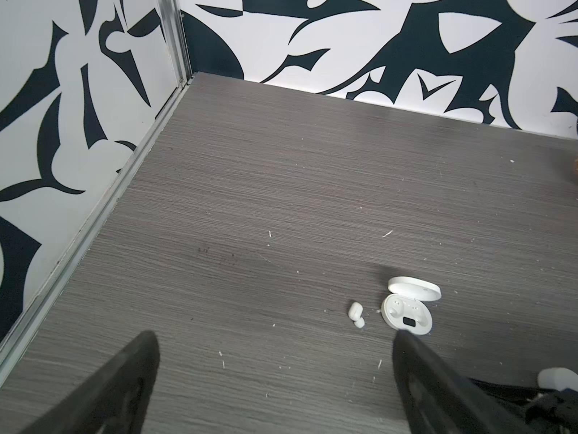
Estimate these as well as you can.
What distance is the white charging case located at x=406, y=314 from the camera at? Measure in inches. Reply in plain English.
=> About 12.0 inches.
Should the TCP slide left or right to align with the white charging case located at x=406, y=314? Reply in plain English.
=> My answer: right.
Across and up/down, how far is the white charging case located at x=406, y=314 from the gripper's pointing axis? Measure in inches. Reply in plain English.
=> It's 6.7 inches to the right and 6.4 inches down.
